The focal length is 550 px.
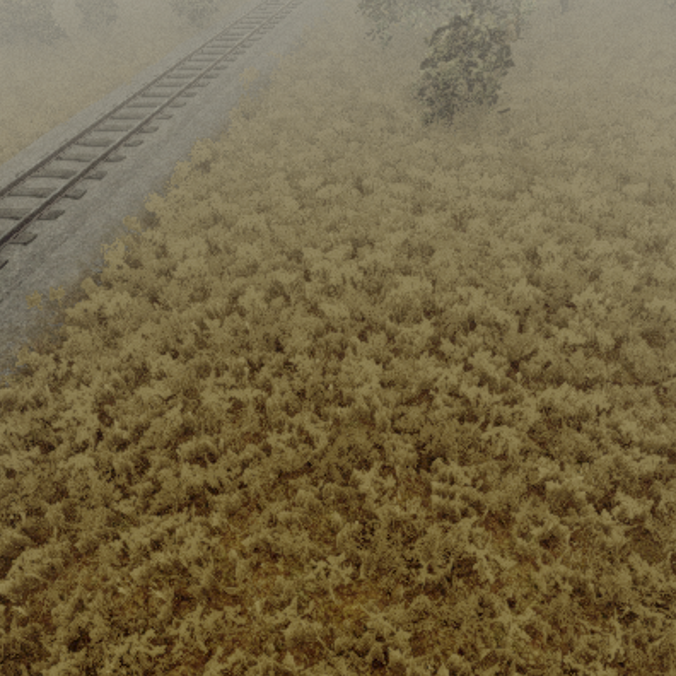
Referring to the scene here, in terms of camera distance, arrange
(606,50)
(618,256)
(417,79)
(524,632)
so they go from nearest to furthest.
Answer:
(524,632) < (618,256) < (417,79) < (606,50)

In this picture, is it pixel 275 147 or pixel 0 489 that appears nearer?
pixel 0 489

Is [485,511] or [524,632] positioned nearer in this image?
[524,632]

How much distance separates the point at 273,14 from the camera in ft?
86.6

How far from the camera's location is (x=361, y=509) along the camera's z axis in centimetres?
732

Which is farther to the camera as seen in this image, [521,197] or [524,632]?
[521,197]

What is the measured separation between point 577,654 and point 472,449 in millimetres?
2478

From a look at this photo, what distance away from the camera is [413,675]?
5.72 meters

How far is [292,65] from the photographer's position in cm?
2089

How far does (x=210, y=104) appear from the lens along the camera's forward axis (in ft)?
59.5

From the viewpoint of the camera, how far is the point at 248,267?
11.5 metres

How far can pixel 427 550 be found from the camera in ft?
21.6

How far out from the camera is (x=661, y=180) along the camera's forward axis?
13.2 metres

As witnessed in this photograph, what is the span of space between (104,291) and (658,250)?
11.2 meters

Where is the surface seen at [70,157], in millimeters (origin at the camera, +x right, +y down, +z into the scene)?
(-7397, -4977, 14867)

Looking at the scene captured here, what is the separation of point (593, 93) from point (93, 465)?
17.7 metres

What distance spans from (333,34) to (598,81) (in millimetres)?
11733

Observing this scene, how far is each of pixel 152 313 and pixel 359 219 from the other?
4911 millimetres

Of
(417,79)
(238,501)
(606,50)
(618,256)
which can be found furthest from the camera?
(606,50)

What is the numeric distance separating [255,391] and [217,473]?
1643 mm

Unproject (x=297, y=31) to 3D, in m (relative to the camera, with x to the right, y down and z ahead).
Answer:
(-1.88, -14.17, 25.18)

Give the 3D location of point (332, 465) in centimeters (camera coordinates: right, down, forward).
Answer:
(-9, 175, 751)

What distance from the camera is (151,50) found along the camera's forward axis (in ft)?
80.2
